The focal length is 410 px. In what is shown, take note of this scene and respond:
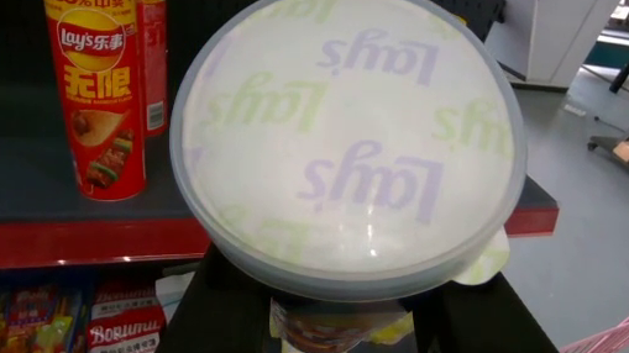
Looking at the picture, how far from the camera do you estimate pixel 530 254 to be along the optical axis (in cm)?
206.6

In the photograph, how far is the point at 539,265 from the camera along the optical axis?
6.681 ft

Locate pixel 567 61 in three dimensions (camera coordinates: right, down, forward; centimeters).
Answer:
(246.3, -112.4, 407.5)

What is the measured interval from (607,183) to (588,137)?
1.963 ft

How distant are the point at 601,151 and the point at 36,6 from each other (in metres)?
3.513

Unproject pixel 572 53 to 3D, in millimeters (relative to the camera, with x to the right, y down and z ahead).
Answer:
(2473, -1178, 4014)

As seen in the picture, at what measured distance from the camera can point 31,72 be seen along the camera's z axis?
562 millimetres

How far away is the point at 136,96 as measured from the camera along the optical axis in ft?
1.183

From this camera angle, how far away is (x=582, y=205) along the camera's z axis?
247.5 centimetres

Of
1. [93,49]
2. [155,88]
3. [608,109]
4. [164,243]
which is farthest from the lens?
[608,109]

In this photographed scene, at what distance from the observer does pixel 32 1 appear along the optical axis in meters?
0.522

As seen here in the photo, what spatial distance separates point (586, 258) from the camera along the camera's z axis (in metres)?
2.137

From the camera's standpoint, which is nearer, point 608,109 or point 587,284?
point 587,284

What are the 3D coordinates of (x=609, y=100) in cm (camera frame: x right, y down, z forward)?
(274.2, -70.5, 389.5)

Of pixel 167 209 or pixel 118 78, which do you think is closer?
pixel 118 78

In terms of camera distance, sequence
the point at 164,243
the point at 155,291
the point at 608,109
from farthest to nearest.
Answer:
the point at 608,109
the point at 155,291
the point at 164,243

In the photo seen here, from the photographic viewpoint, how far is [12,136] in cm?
46.1

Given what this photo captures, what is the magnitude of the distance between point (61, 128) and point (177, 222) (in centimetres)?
22.5

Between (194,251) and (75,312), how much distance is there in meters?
0.461

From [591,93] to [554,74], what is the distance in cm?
37.1

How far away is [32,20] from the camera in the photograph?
0.533 m

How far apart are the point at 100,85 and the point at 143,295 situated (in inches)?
21.22

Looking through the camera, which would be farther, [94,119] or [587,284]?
[587,284]
